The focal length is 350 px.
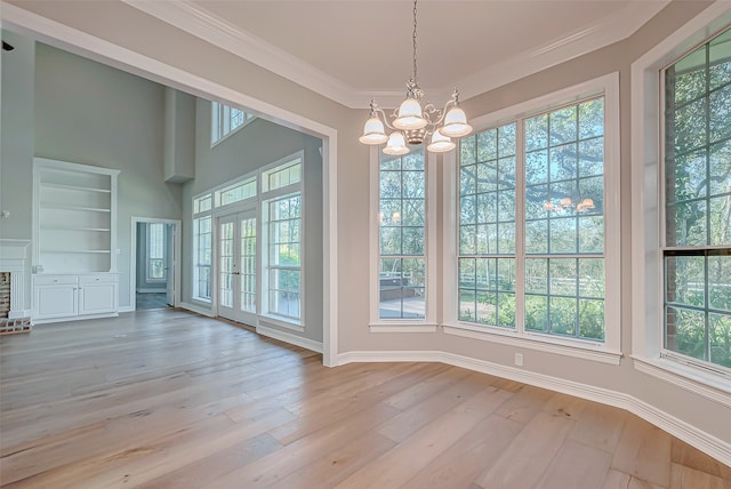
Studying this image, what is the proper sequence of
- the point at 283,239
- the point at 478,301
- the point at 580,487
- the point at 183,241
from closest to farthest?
the point at 580,487 → the point at 478,301 → the point at 283,239 → the point at 183,241

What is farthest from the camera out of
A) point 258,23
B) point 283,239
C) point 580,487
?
point 283,239

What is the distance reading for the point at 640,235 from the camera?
2.63 metres

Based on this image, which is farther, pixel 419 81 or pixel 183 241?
pixel 183 241

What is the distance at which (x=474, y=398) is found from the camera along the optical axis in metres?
2.96

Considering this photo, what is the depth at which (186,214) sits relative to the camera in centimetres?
827

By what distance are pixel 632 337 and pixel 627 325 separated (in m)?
0.10

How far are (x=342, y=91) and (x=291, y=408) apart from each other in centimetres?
324

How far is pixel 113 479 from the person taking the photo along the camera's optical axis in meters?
1.90

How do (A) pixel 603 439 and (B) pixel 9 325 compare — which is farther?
(B) pixel 9 325

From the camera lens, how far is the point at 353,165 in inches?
158

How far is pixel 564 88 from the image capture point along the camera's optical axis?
309cm

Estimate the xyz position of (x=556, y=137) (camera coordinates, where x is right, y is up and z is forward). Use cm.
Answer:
(178, 100, 323)

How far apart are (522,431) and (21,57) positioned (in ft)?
28.3

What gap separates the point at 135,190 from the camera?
777cm

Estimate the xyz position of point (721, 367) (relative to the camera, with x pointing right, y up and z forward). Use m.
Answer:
(2.26, -0.78, 2.20)

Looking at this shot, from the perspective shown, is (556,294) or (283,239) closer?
(556,294)

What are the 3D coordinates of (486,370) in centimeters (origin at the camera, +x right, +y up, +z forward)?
(124, -130, 356)

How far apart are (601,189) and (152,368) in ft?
15.6

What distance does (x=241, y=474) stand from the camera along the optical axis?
1.93m

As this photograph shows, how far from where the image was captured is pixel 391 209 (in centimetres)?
407

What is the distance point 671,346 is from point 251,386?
3419 mm

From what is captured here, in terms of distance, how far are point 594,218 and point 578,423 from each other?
1651 millimetres
